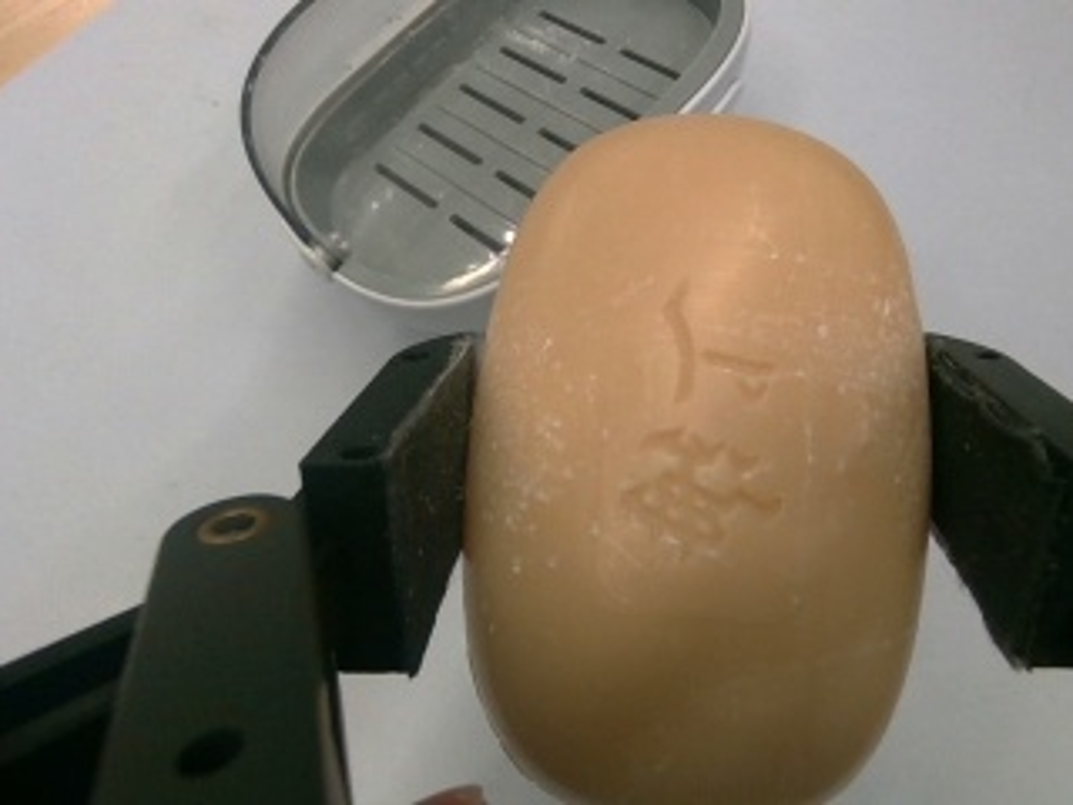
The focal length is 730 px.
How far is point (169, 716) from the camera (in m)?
0.050
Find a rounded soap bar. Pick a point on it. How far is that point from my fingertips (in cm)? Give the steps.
Where the fingertips would meet: at (679, 371), depth ≈ 10.8 cm
Rounded soap bar: at (699, 511), depth ≈ 7.4 cm
Ahead = object depth − fingertip depth = 7.4 − 10.8 = -3.4 cm
Right of the fingertips ≈ 0.1 cm
Down from the fingertips ≈ 1.6 cm
Distance = √(ahead² + right² + down²) = √((-3.4)² + 0.1² + 1.6²) = 3.8 cm
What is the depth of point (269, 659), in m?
0.055
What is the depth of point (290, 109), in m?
0.178
